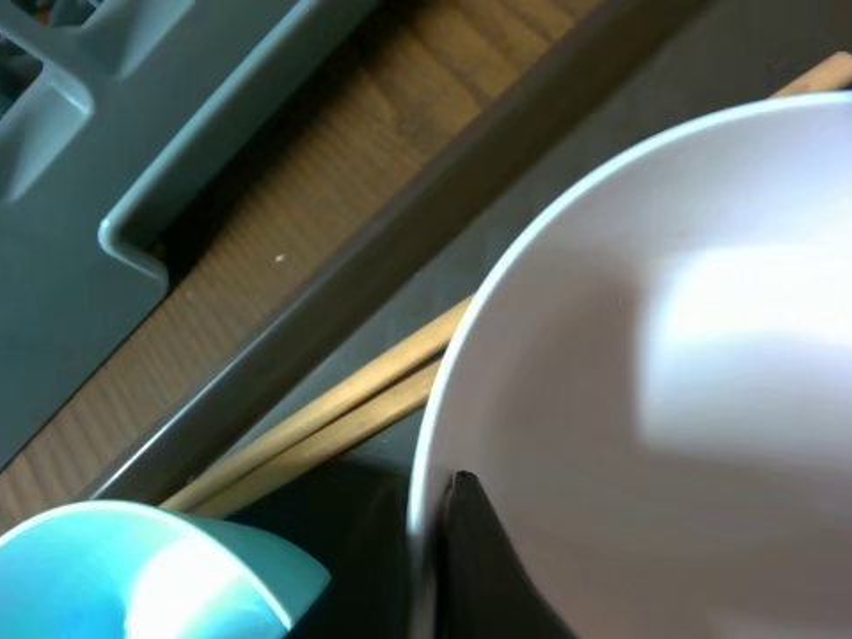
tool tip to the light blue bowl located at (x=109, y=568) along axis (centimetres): 3.6
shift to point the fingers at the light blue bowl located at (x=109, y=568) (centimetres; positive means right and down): -8.0, 5.0
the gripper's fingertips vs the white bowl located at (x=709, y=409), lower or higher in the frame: lower
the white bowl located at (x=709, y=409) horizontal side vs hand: right
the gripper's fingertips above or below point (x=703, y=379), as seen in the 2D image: below
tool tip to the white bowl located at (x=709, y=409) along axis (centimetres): 2.9
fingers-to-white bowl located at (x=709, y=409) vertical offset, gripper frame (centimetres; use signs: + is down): -0.4
